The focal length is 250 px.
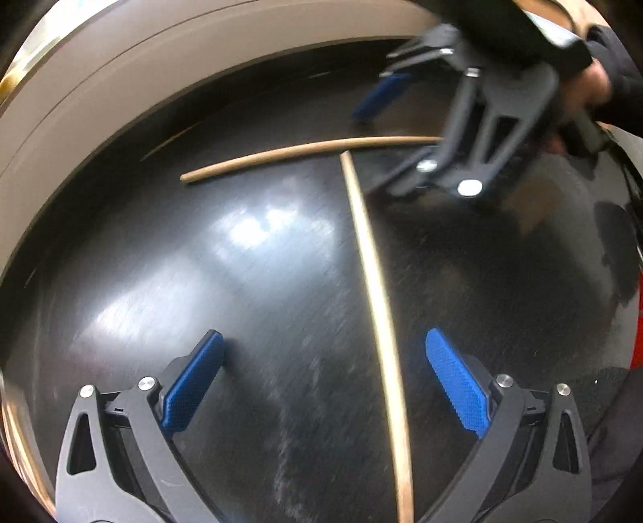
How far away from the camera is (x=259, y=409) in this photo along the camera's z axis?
0.337ft

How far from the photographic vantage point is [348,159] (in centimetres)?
17.0

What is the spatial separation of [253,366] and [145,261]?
0.106 m

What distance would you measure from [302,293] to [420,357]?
0.229ft

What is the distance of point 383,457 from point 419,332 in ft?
0.221

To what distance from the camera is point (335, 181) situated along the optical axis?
16.0cm

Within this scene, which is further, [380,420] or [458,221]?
[458,221]

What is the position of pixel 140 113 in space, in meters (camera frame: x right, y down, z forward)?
(-0.193, -0.161, 0.174)

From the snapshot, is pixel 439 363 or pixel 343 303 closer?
pixel 439 363

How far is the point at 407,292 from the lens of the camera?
4.95 inches

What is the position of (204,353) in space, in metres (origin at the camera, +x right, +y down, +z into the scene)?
(-0.050, 0.038, 0.092)

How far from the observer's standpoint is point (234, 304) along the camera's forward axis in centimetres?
12.6

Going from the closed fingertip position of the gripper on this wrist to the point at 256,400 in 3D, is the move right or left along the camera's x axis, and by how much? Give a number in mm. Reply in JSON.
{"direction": "left", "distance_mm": 31}

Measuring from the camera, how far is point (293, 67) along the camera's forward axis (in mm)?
235

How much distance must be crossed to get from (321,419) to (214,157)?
0.664 feet

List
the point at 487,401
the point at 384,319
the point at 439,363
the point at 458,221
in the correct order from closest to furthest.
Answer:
the point at 487,401, the point at 439,363, the point at 384,319, the point at 458,221

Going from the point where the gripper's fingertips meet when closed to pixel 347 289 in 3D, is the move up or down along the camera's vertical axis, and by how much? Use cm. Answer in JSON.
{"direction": "up", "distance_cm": 2.2}

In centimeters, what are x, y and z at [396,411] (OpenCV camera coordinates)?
(3.6, 7.0, 9.9)

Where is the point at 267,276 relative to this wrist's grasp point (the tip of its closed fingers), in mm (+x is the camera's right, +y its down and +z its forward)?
(-29, -28, 2)

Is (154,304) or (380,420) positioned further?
(154,304)

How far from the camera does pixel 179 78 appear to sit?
0.174 m

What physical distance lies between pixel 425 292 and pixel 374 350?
0.042 meters

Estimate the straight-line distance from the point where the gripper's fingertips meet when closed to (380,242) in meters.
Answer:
0.059

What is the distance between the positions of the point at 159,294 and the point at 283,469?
12.3 centimetres

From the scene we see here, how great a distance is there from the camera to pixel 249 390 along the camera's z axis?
10.7 centimetres

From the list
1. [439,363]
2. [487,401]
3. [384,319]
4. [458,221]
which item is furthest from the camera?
[458,221]

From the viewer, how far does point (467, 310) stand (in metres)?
0.119
